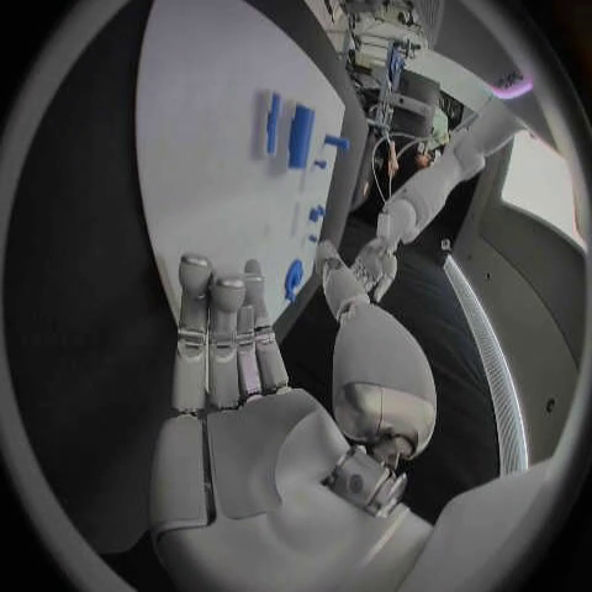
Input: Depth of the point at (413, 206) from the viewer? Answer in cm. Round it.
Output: 37 centimeters.
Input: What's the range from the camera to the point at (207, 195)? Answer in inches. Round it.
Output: 5 inches.
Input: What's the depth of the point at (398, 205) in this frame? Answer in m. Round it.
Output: 0.38 meters.
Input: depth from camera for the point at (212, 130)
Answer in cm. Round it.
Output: 10 centimeters.
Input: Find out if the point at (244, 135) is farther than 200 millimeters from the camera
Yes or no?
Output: No.
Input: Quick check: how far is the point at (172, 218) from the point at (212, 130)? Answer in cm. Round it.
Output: 7 centimeters.
